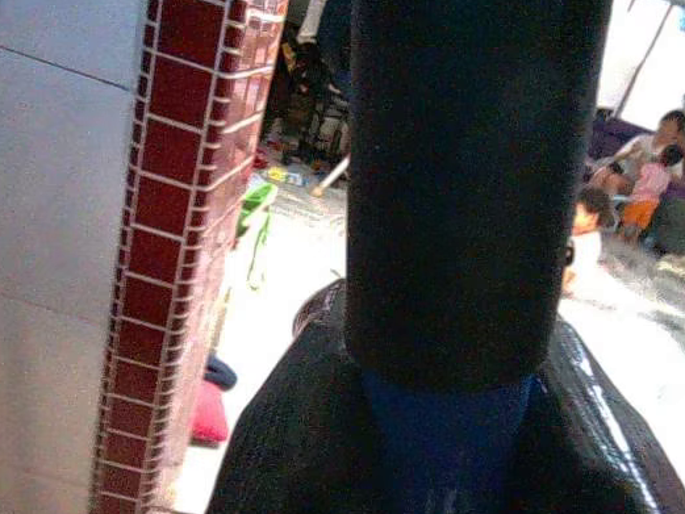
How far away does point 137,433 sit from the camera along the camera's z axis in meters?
0.543

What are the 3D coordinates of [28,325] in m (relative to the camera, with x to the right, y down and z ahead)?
(-0.291, 0.064, 0.513)

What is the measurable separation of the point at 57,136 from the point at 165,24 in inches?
5.09

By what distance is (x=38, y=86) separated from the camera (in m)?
0.424

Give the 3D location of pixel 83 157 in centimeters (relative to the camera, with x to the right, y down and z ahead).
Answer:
(-20.5, -7.9, 44.0)

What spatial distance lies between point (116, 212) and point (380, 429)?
0.439 metres

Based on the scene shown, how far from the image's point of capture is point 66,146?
1.440 ft

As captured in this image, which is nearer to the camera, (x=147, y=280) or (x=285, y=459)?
(x=285, y=459)

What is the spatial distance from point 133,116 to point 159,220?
83 millimetres

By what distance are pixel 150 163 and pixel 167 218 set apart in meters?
0.046

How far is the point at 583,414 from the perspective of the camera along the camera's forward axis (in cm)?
5.9

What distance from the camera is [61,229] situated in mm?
468

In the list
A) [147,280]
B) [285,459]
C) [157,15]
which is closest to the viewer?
[285,459]

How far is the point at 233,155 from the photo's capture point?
483 mm

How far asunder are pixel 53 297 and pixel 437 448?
20.22 inches

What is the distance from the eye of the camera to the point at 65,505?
60.9 cm

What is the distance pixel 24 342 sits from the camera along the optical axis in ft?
1.713

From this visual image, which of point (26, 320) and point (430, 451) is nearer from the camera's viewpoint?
point (430, 451)

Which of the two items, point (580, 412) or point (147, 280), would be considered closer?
point (580, 412)

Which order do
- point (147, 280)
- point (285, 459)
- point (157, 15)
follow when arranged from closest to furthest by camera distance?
point (285, 459) → point (157, 15) → point (147, 280)

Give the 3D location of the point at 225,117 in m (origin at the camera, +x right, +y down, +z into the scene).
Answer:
(-0.089, -0.106, 0.419)

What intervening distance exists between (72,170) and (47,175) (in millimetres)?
23

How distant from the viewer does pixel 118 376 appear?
51.8cm
